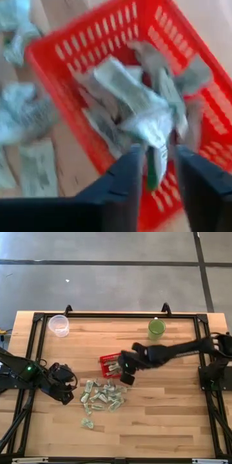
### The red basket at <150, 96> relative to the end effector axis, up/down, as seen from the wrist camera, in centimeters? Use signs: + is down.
-1.4

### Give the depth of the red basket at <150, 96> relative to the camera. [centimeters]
15.9

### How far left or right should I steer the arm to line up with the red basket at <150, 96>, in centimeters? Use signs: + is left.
0.3

